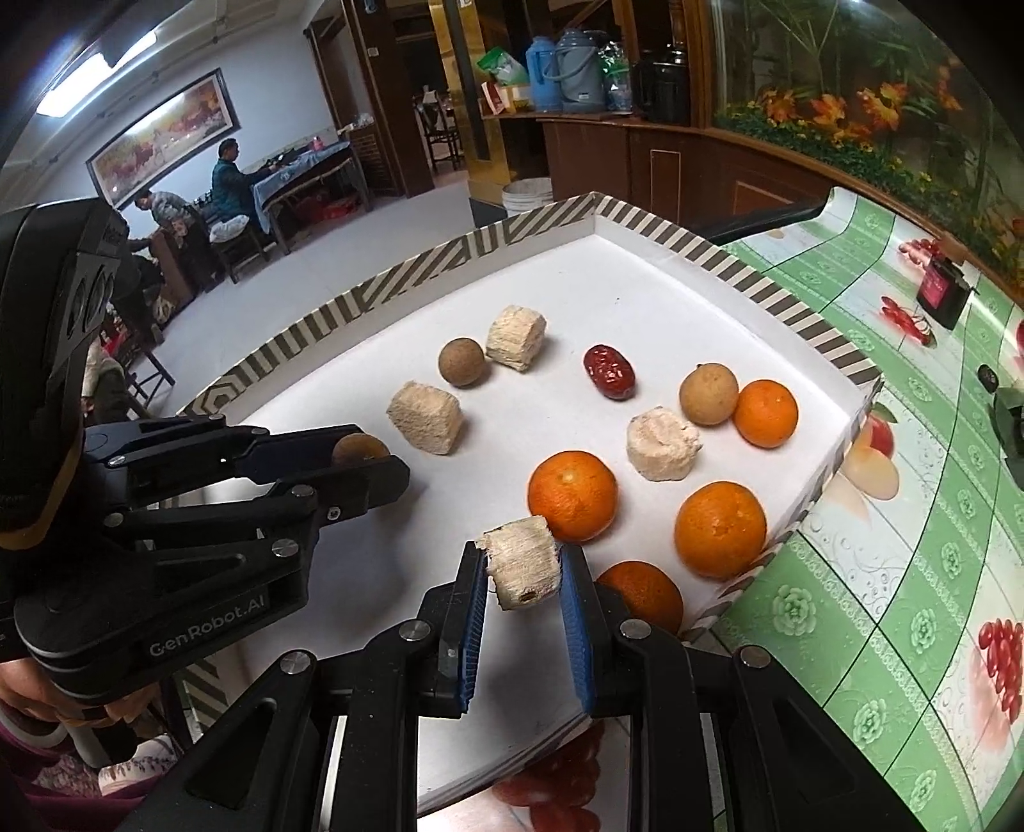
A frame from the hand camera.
**open gripper how much for the beige chunk at (428, 414) in millimeters?**
About 32mm.

**What's the distance to the red date at (606, 365) from the camera position in millimeters?**
About 170mm.

**How far back from the lens is the beige chunk at (428, 414) in millimeters?**
About 158mm.

